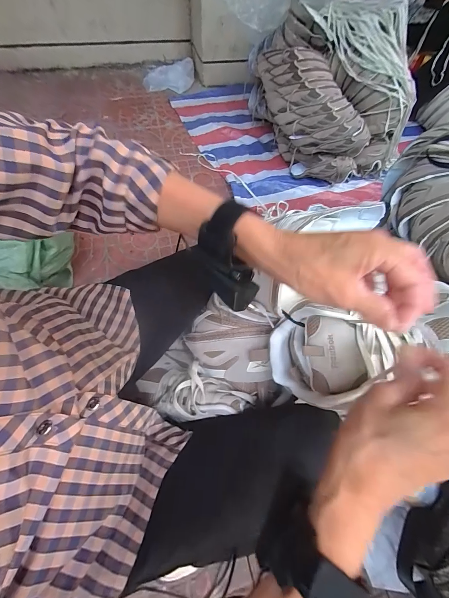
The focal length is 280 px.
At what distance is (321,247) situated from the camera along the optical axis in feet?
0.632

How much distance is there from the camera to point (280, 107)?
892mm

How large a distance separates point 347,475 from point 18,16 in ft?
6.600

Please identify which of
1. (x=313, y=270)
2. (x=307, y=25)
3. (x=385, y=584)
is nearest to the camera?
(x=313, y=270)

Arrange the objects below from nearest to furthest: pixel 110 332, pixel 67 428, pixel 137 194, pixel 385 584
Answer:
pixel 137 194
pixel 67 428
pixel 110 332
pixel 385 584

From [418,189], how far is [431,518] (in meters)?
0.637

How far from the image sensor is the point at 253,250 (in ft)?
0.675

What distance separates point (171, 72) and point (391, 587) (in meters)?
1.989

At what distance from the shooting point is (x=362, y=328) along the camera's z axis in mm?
326

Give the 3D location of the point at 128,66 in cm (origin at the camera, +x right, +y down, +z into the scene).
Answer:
(-49.0, -120.6, 129.6)

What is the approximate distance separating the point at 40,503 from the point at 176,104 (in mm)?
1501

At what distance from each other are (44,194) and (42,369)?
15.4 centimetres

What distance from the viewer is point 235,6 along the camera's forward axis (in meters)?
0.856

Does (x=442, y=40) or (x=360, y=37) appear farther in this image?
(x=442, y=40)

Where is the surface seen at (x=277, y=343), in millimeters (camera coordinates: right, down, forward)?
(72, 54, 387)

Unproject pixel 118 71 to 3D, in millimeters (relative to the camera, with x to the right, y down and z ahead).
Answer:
(-547, -1186, 1306)

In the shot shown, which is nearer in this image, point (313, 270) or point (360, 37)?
point (313, 270)

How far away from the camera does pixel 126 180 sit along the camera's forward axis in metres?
0.228

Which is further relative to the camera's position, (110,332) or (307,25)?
(307,25)

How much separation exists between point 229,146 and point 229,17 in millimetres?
447

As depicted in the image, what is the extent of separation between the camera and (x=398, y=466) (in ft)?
0.601

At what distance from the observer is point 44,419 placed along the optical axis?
0.246 m

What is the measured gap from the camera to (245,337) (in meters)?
0.421
